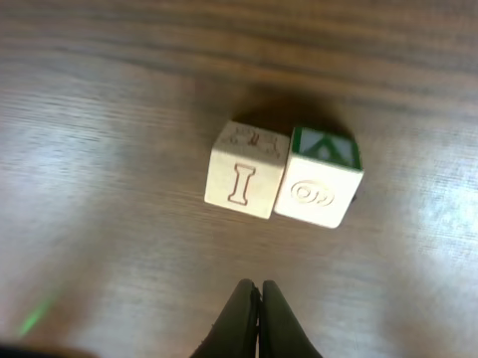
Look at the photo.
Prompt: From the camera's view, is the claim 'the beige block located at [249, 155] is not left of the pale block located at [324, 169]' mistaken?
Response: yes

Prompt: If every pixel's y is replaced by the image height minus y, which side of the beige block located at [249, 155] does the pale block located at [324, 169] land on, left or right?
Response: right

